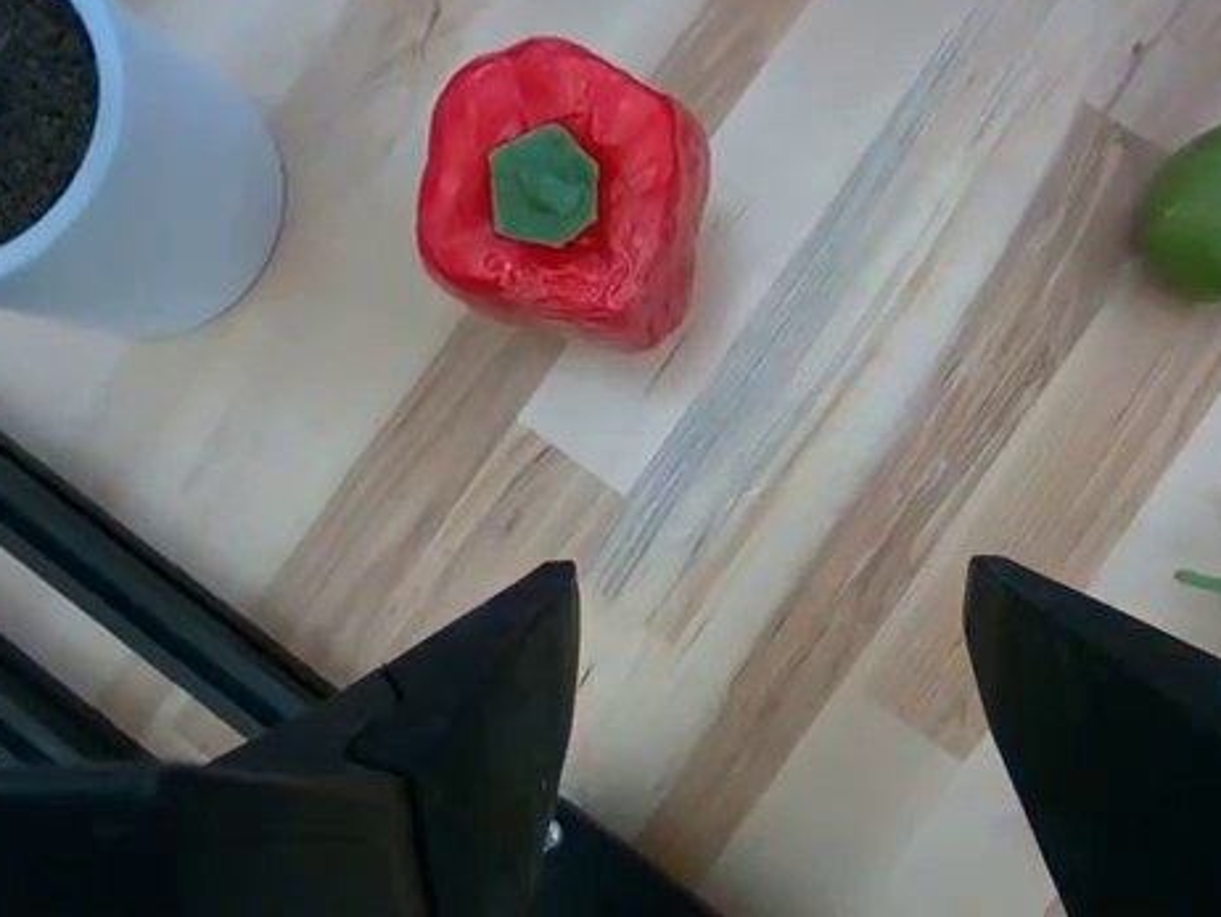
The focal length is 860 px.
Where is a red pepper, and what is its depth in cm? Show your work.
Location: (564, 186)
Endpoints: (429, 154), (698, 220)
Apparent span = sqrt((698 - 429)^2 + (220 - 154)^2) = 277 px
Real span: about 6.7 cm
Depth = focal length * real span / apparent span = 860 * 6.7 / 277 = 20.8 cm
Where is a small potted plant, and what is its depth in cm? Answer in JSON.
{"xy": [64, 178], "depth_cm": 21.7}
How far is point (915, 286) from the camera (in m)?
0.266
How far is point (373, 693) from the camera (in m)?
0.070
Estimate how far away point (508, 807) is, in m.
0.079
